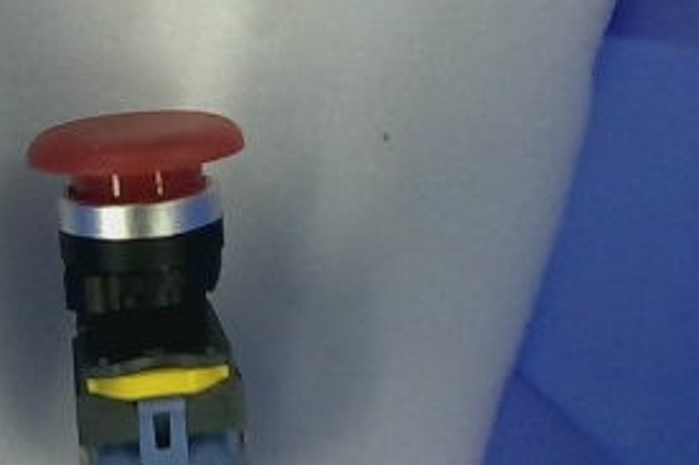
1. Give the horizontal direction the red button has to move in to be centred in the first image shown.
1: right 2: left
1
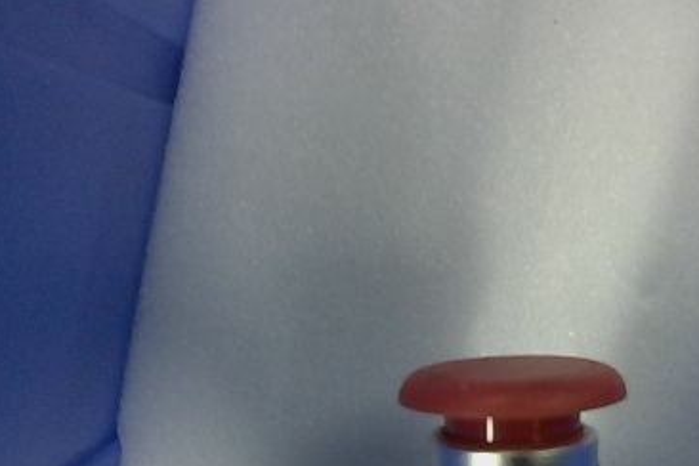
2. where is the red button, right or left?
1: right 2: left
1
